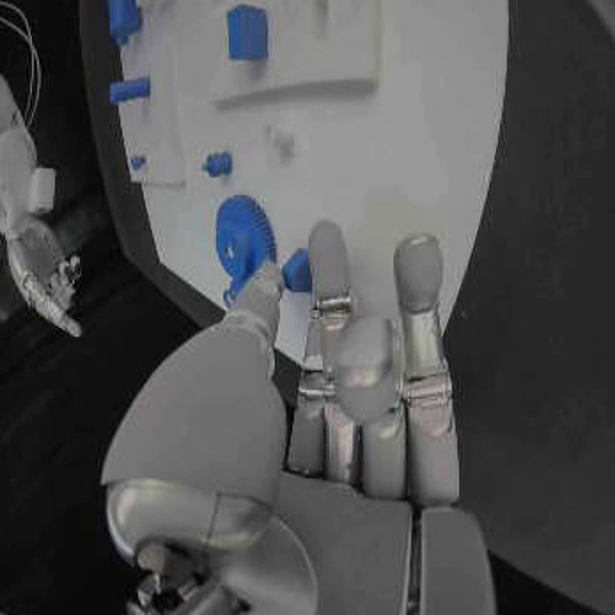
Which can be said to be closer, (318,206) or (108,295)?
(318,206)

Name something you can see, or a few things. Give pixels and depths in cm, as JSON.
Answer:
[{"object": "gear", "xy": [249, 236], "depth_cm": 16.3}]

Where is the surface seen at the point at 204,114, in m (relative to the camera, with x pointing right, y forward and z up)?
(-0.076, 0.158, 0.122)

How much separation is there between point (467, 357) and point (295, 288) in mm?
104

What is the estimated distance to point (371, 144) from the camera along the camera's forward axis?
106 millimetres

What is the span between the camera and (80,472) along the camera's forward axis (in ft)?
1.59

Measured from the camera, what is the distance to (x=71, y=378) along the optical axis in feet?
2.30

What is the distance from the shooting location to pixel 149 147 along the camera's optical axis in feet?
0.67

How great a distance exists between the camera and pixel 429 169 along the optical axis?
96mm

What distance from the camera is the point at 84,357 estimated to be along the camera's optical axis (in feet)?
2.57

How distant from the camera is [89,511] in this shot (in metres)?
0.42

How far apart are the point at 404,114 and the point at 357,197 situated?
0.136 ft

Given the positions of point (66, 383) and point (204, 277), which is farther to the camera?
point (66, 383)

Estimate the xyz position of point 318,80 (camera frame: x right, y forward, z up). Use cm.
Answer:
(0.7, 9.6, 8.4)

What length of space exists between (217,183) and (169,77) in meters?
0.09

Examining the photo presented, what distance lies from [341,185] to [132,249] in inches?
20.37

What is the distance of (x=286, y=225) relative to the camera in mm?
157

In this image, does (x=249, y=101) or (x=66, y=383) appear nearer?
(x=249, y=101)
